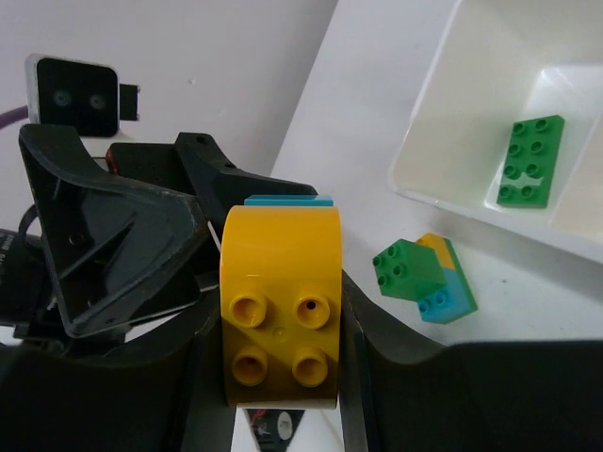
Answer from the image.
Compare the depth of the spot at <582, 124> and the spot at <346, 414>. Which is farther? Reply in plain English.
Between the spot at <582, 124> and the spot at <346, 414>, the one lying at greater depth is the spot at <582, 124>.
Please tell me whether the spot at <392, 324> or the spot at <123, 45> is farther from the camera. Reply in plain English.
For the spot at <392, 324> versus the spot at <123, 45>, the deeper object is the spot at <123, 45>.
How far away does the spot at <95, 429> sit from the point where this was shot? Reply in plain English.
From the lens, the spot at <95, 429> is about 45 mm away.
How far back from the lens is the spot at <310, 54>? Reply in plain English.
The distance between the camera and the spot at <310, 54> comes out to 677 mm.
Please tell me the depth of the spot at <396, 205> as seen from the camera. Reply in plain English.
Measured from the camera, the spot at <396, 205> is 376 mm away.
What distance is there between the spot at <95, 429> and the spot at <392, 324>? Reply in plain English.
As the crow flies, the spot at <95, 429> to the spot at <392, 324> is 64 mm.
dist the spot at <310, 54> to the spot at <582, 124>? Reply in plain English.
Going straight from the spot at <310, 54> to the spot at <582, 124> covers 530 mm.
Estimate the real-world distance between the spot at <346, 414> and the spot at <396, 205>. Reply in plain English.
The straight-line distance between the spot at <346, 414> and the spot at <396, 205> is 299 mm.
